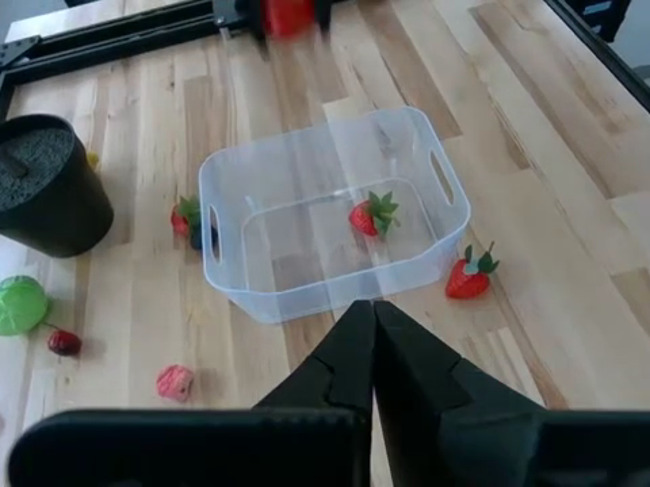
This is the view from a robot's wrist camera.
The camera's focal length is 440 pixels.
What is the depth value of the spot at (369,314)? 9.5 centimetres.
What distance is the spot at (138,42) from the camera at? 61.2 centimetres.
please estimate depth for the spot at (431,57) 52.0 centimetres.
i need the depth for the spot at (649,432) 3.4 centimetres.
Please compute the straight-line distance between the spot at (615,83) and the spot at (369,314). 50.0 centimetres.
